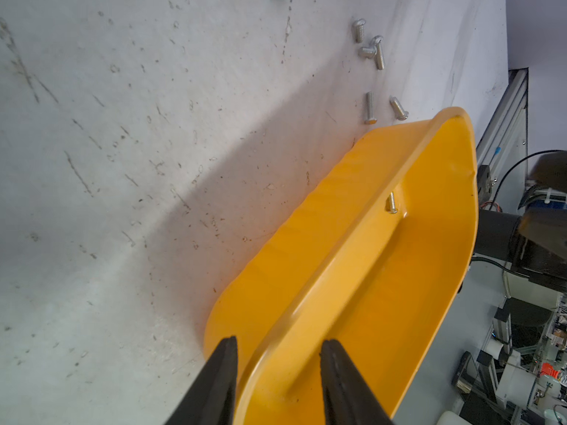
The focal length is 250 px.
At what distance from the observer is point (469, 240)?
9.19 inches

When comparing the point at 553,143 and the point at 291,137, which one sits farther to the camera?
the point at 553,143

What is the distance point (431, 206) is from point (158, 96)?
247 millimetres

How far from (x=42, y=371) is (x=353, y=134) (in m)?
0.228

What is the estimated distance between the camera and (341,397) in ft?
0.221

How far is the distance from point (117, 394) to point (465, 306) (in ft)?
1.905

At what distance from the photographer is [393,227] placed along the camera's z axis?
265 millimetres

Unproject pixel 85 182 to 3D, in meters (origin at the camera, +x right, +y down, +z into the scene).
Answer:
(-0.085, -0.012, 0.106)

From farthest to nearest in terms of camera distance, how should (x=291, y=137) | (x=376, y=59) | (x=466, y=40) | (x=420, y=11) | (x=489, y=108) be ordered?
(x=489, y=108), (x=466, y=40), (x=420, y=11), (x=376, y=59), (x=291, y=137)

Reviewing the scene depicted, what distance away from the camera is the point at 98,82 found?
0.103m

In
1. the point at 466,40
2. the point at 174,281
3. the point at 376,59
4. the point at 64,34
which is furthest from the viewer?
the point at 466,40

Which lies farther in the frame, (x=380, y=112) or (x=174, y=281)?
(x=380, y=112)

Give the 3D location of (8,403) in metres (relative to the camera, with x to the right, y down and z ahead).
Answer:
(-0.117, 0.076, 0.105)

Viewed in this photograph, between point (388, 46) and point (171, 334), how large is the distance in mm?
259

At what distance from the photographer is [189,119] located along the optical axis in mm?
127

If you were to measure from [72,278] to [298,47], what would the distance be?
16.9cm

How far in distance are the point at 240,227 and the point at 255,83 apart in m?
0.081

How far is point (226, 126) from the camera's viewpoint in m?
0.139

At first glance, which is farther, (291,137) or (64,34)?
(291,137)

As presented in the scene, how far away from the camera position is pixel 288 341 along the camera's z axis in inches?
7.95

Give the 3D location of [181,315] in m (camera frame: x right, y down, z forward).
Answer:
(-0.059, 0.056, 0.144)

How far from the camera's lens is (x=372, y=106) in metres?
0.207

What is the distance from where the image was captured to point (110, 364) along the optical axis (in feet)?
0.414
